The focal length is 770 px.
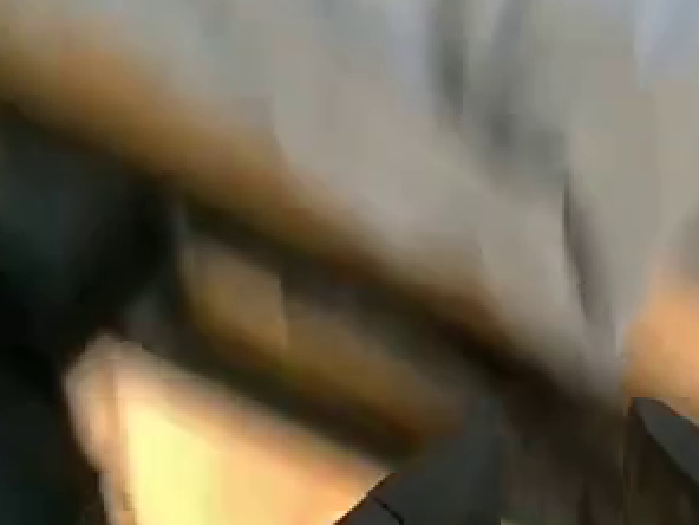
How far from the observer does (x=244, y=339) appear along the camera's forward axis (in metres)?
0.258

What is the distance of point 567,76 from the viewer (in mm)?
209

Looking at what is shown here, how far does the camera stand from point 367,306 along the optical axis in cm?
24.7

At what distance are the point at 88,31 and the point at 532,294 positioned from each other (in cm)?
15.5

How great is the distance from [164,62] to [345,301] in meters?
0.088

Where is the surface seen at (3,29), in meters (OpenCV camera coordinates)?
(-0.099, -0.067, 0.243)

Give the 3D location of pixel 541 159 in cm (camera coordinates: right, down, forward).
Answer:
(5.7, -3.0, 22.2)

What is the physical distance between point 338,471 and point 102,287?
11.3 cm

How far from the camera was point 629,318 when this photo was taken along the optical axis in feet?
0.795

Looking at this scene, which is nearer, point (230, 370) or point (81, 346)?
point (81, 346)

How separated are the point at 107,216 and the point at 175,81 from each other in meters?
0.055

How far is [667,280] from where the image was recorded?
0.233 metres

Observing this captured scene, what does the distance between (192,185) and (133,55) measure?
41mm

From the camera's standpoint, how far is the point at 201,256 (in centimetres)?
24.8

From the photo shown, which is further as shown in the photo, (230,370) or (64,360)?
(230,370)

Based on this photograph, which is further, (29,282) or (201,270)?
(201,270)

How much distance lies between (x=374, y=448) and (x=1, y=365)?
0.142 metres

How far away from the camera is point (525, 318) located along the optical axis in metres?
0.251

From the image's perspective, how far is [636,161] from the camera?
216mm

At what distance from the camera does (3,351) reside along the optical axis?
0.523 ft

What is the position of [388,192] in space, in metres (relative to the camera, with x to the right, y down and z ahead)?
(0.013, -0.021, 0.239)
